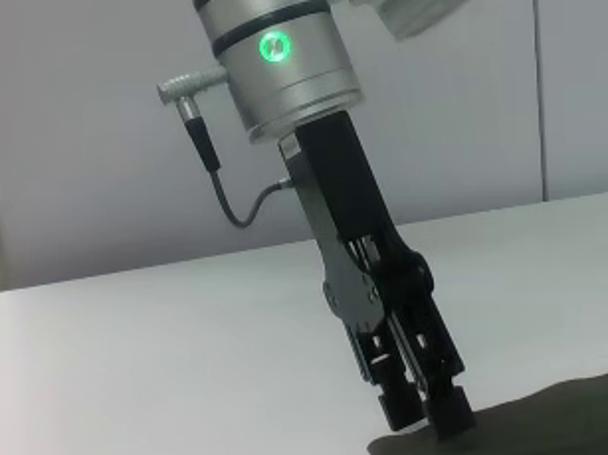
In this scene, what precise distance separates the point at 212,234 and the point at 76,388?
0.757ft

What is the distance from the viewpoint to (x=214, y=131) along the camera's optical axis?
0.88 m

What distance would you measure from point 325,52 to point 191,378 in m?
0.24

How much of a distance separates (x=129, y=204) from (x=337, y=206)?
0.37 m

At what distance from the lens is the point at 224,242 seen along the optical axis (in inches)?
35.63

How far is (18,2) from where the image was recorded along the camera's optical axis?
82.7 centimetres

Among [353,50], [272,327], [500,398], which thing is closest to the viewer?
[500,398]

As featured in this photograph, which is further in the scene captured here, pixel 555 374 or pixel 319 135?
pixel 555 374

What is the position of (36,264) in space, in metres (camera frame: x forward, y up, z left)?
(0.897, -0.026, 0.194)

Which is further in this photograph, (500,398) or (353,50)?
(353,50)

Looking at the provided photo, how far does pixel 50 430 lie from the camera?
654 mm

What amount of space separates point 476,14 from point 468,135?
0.304 feet

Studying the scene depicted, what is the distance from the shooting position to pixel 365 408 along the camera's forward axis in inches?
24.96

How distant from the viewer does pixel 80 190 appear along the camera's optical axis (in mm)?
881

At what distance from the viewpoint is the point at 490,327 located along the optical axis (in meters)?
0.71

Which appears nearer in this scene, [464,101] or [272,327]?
[272,327]

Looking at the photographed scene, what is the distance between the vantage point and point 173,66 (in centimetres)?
85.5

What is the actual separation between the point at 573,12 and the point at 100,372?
1.418 feet

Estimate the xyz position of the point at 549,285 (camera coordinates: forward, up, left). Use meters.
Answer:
(0.754, -0.037, -0.155)

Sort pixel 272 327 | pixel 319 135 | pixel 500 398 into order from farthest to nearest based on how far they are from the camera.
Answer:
pixel 272 327 > pixel 500 398 > pixel 319 135

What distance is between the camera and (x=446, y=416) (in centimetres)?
56.6

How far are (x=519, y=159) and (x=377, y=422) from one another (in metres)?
0.35

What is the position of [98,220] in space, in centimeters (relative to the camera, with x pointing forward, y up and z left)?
(89.0, 0.6, 15.0)
